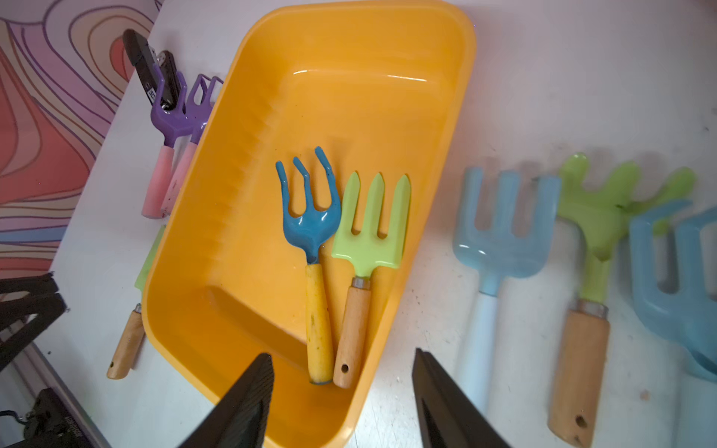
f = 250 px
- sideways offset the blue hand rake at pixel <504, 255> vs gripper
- Right by 11.9 cm.
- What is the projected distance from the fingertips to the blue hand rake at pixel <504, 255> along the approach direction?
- 10.0 cm.
